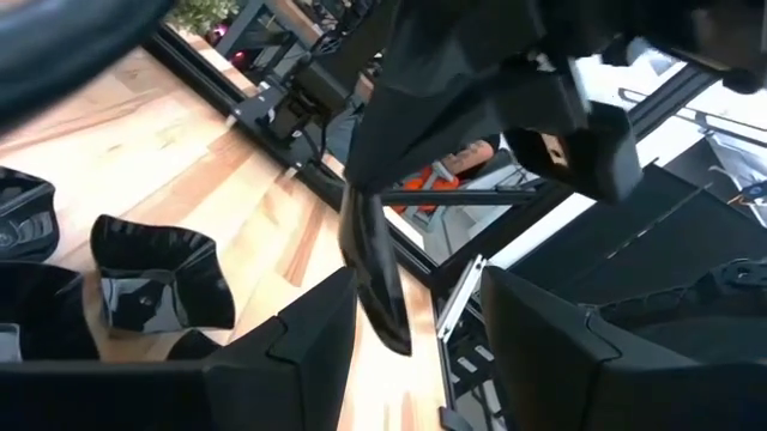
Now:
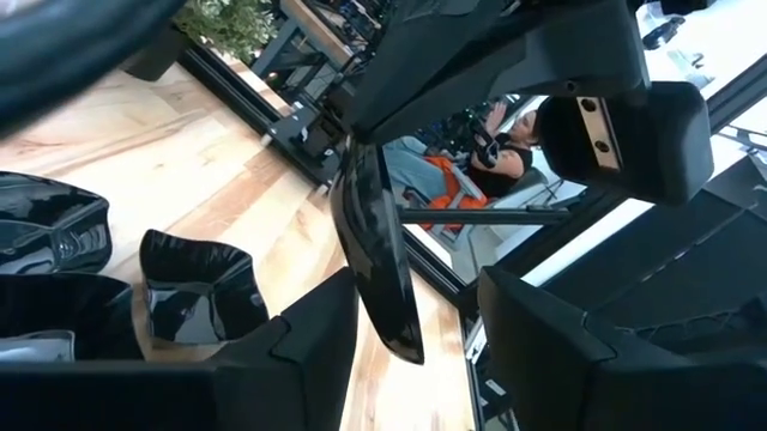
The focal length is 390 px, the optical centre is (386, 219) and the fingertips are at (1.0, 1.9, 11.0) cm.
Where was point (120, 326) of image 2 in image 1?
[71, 317]
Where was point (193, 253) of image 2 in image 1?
[152, 239]
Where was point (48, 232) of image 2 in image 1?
out of view
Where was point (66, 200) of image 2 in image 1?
[1, 184]
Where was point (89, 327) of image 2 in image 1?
[36, 319]
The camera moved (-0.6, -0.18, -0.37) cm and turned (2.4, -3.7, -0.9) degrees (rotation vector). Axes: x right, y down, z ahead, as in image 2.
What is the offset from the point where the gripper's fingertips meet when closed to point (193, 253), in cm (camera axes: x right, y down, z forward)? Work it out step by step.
In image 1: (152, 239)
Lens distortion: small
Without the rotation = (152, 239) rotated by (-2.4, 3.7, 0.9) degrees = (184, 251)
Parallax in x = 184 - 193 = -9 px, too small to triangulate
Estimated depth ≈ 29.2 cm
Right of the camera ≈ -14.6 cm
Down from the camera ≈ 2.6 cm
Offset = (right, down, depth) - fingertips = (-14.6, 2.6, 29.2) - (1.0, 1.9, 11.0) = (-15.6, 0.7, 18.2) cm
Between the fingers? no
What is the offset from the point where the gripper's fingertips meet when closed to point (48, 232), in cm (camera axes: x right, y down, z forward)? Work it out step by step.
In image 1: out of view, so can't triangulate
Estimated depth ≈ 22.8 cm
Right of the camera ≈ -20.1 cm
Down from the camera ≈ 0.8 cm
Offset = (right, down, depth) - fingertips = (-20.1, 0.8, 22.8) - (1.0, 1.9, 11.0) = (-21.1, -1.1, 11.8) cm
Between the fingers? no
